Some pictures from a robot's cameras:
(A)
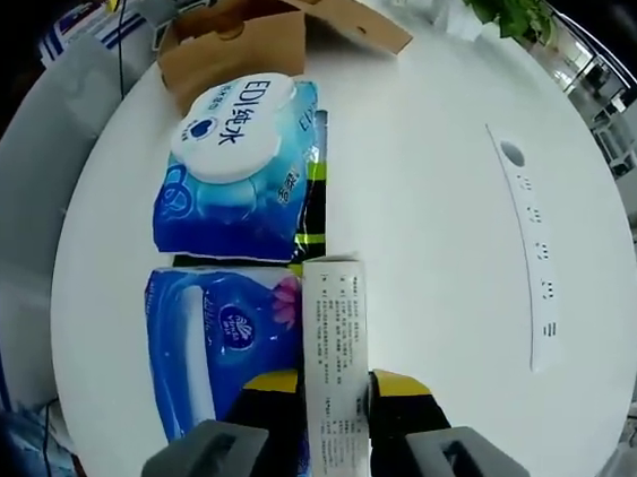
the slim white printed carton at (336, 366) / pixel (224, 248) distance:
91 millimetres
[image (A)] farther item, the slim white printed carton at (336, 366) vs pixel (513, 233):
pixel (513, 233)
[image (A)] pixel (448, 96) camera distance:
242 millimetres
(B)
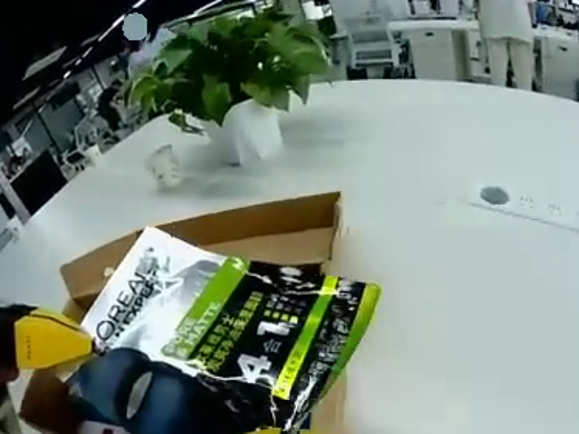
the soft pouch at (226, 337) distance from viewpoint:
147 millimetres
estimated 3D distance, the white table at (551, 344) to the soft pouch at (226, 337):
264 millimetres
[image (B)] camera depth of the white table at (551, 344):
197 millimetres
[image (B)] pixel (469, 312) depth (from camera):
253 millimetres
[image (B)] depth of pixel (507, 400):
177 millimetres
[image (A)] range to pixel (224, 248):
134 millimetres
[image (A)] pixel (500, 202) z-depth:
189 millimetres
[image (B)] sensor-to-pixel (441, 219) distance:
363 millimetres
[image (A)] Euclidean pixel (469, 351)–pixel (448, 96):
301 millimetres
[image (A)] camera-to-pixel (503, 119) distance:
238 millimetres
